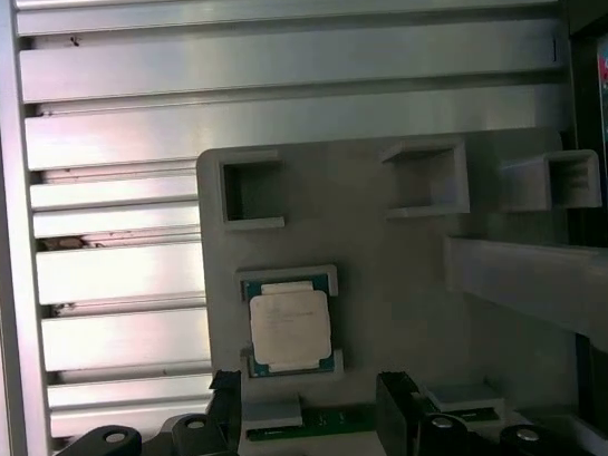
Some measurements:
The image puts the grey plastic tray @ (396, 269) at a depth of 10.3 inches.
The spot at pixel (489, 411) has a depth from the camera of 9.7 inches.
The segment joining the spot at pixel (65, 66) and the grey plastic tray @ (396, 269) has a length of 9.0 inches.
